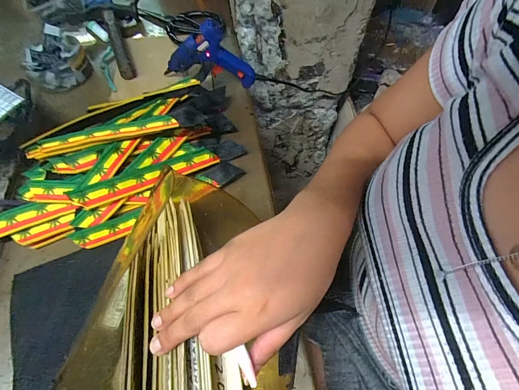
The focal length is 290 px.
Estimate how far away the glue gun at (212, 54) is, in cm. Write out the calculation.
Edge pixels: (168, 61), (255, 76)
True size ≈ 13.3 cm
Apparent size = √((255 − 168)² + (76 − 61)²) = 88 px
Distance = focal length × true size / apparent size = 290 × 13.3 / 88 = 43.8 cm
